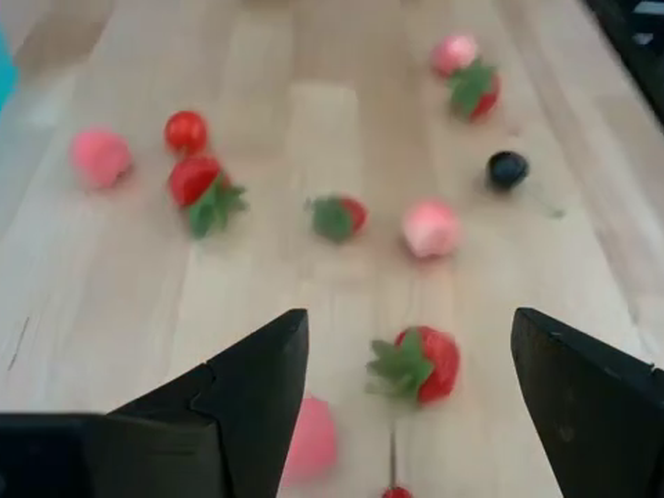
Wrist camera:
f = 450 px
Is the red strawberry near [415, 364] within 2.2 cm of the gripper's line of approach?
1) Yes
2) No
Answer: 2
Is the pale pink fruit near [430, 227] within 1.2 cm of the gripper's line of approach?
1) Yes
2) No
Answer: 2
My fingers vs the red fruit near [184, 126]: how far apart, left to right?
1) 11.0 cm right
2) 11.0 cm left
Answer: 2
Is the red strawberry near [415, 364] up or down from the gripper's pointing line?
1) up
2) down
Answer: 2
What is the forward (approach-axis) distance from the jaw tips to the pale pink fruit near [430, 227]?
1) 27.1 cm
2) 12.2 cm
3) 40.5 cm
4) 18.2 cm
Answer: 2
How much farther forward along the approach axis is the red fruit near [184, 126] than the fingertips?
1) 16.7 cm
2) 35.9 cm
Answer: 1
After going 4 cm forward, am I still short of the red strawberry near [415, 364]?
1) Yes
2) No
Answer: 1
